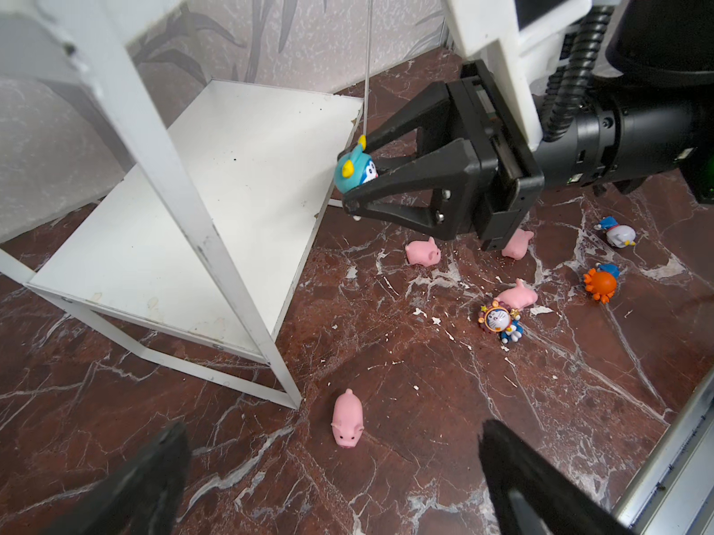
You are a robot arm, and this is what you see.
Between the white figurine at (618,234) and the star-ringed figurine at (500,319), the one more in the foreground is the star-ringed figurine.
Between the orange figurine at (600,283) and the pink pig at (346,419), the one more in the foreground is the pink pig.
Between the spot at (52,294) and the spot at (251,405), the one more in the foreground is the spot at (52,294).
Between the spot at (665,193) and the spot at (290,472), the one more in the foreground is the spot at (290,472).
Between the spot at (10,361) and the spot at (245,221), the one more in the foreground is the spot at (245,221).
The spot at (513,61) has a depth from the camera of 0.13 m.
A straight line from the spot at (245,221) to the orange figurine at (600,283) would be 0.43 m long.
